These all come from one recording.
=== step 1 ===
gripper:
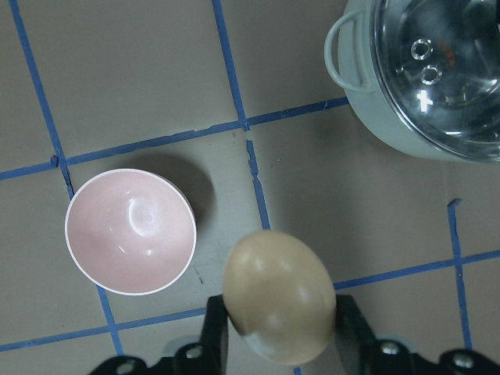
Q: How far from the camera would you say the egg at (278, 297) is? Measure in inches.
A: 5.8
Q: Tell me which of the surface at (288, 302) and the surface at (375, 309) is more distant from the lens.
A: surface at (375, 309)
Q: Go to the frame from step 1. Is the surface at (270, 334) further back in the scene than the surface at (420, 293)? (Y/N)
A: N
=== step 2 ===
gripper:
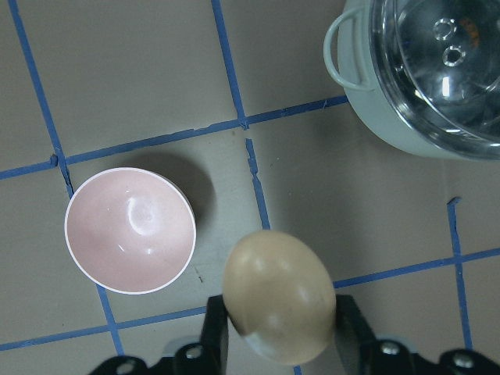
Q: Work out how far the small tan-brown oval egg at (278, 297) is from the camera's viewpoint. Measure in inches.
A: 5.7
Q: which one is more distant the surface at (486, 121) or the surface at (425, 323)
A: surface at (425, 323)
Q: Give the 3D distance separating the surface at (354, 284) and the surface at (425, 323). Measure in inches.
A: 4.5
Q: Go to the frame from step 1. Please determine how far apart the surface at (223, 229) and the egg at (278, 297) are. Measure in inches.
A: 13.1
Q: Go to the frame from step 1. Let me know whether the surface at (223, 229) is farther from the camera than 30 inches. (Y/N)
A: N
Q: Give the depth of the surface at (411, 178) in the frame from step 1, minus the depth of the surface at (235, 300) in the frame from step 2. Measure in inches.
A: 12.2
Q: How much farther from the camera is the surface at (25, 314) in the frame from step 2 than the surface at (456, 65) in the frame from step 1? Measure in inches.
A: 4.5
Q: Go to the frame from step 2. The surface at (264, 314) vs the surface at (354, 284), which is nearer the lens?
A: surface at (264, 314)
